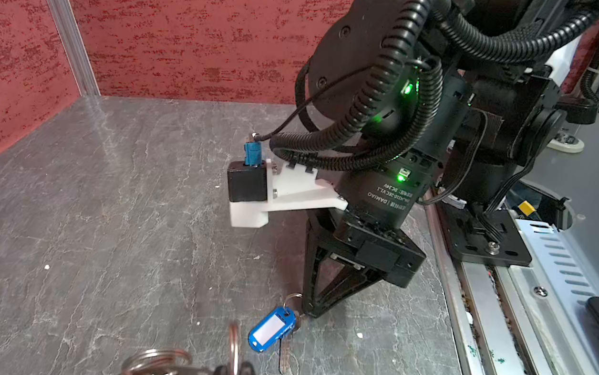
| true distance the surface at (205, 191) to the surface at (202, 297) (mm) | 166 |
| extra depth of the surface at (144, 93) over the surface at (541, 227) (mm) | 331 |
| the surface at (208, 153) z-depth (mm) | 520 |
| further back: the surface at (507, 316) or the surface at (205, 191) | surface at (205, 191) |
